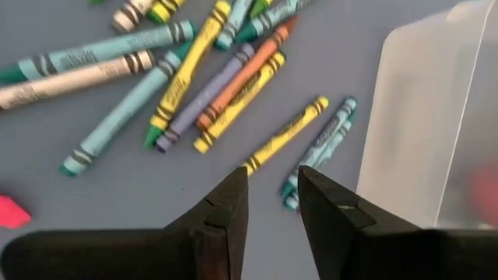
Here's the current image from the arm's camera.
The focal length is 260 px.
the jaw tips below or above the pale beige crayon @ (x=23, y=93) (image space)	below
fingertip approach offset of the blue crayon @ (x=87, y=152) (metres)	0.017
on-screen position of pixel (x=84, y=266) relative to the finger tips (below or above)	below
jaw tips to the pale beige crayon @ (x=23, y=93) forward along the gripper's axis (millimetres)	13
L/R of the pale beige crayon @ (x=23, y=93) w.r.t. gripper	left
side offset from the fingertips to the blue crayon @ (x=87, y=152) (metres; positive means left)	0.090
